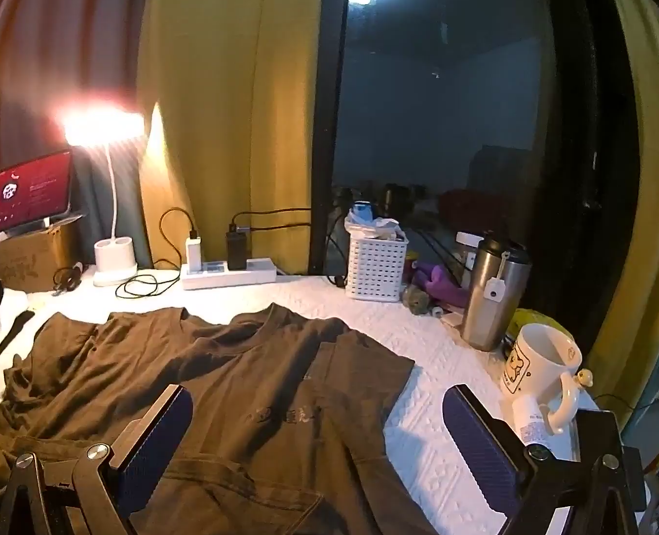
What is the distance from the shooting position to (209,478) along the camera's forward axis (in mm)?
184

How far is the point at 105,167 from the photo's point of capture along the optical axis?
46.1 centimetres

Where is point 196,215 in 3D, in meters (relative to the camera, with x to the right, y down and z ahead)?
(-0.258, -0.106, 0.545)

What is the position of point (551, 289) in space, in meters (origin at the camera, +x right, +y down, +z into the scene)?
(0.691, 0.046, 0.752)

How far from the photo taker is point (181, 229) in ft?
1.786

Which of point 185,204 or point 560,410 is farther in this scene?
point 185,204

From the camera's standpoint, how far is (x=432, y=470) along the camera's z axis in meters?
0.223

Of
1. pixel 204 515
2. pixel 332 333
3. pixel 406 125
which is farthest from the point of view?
pixel 406 125

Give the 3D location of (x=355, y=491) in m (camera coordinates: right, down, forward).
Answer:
(0.023, 0.179, 0.194)

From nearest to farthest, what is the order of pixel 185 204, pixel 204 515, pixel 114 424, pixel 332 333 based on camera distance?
pixel 204 515, pixel 114 424, pixel 332 333, pixel 185 204

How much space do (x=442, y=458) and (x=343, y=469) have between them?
3.99 inches

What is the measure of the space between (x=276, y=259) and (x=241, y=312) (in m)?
0.172

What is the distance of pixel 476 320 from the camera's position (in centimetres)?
38.6

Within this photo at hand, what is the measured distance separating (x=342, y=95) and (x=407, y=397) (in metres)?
0.551

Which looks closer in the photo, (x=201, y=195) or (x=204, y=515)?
(x=204, y=515)

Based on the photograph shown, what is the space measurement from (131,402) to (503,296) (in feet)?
1.546

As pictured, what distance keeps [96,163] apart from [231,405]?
552mm

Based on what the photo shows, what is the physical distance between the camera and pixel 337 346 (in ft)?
1.253

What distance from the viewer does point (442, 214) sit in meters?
0.738

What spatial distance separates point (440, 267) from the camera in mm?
501

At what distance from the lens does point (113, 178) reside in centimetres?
47.3

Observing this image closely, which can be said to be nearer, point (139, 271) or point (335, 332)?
point (335, 332)

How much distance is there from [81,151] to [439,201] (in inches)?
33.37
